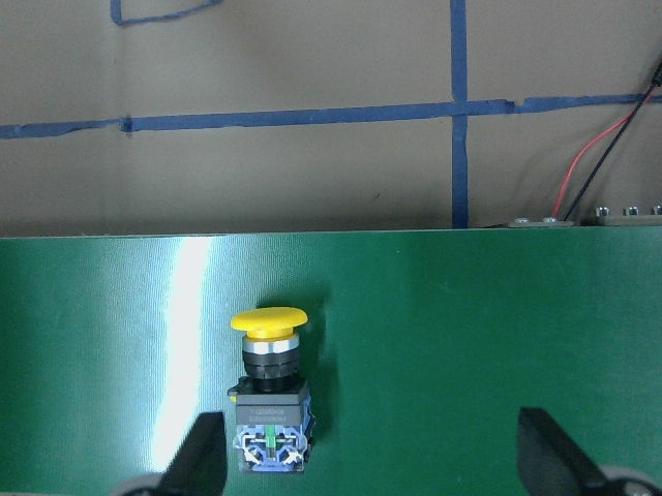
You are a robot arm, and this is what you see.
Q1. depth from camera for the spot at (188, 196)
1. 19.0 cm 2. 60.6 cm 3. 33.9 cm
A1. 3. 33.9 cm

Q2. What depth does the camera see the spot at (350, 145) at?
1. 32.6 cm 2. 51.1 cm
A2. 1. 32.6 cm

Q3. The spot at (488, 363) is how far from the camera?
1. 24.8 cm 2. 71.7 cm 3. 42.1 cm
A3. 1. 24.8 cm

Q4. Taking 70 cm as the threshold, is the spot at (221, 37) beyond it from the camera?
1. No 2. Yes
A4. 1. No

